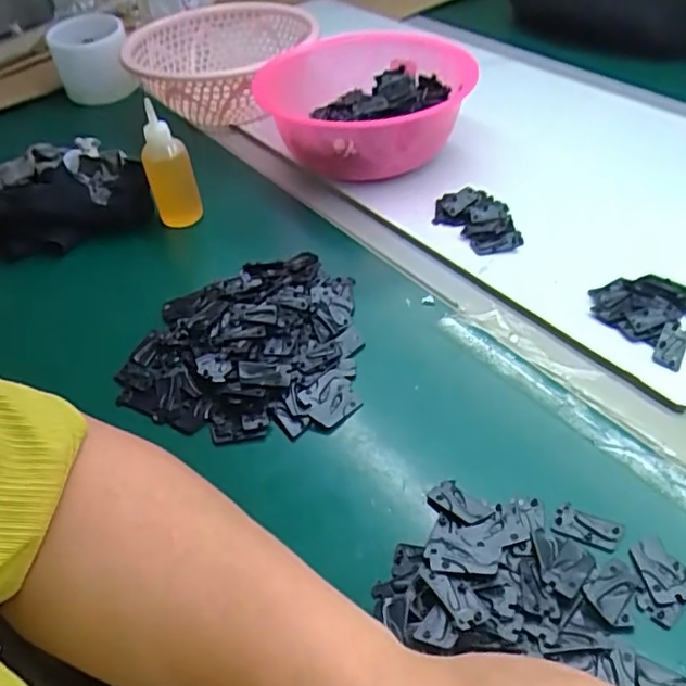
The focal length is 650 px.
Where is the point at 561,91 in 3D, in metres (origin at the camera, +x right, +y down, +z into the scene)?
(0.210, -0.241, 0.624)

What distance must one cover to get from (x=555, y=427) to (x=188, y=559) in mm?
222

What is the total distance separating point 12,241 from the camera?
56.6 centimetres

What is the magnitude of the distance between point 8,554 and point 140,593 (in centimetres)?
5.3

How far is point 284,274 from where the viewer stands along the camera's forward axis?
1.623ft

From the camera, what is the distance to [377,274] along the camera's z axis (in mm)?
509

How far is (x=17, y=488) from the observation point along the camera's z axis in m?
0.265

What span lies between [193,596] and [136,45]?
64.6cm

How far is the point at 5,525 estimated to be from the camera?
0.257 meters

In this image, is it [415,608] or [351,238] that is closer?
[415,608]

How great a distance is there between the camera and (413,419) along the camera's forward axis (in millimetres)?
401

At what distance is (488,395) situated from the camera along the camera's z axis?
40.1cm

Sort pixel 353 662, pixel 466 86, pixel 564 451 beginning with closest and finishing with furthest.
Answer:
pixel 353 662 < pixel 564 451 < pixel 466 86

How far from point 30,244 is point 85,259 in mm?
52

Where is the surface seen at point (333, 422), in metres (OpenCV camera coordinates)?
(-0.006, 0.050, 0.404)

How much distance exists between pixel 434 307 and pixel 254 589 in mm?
257

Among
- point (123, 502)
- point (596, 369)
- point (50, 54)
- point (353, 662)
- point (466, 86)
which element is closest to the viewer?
point (353, 662)

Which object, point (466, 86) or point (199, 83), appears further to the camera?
point (199, 83)

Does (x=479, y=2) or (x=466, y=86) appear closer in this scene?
(x=466, y=86)

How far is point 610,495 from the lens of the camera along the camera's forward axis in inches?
13.85

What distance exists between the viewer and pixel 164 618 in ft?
0.869

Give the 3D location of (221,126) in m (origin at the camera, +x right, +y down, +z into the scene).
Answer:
(-0.126, -0.225, 0.675)

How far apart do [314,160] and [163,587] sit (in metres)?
0.390
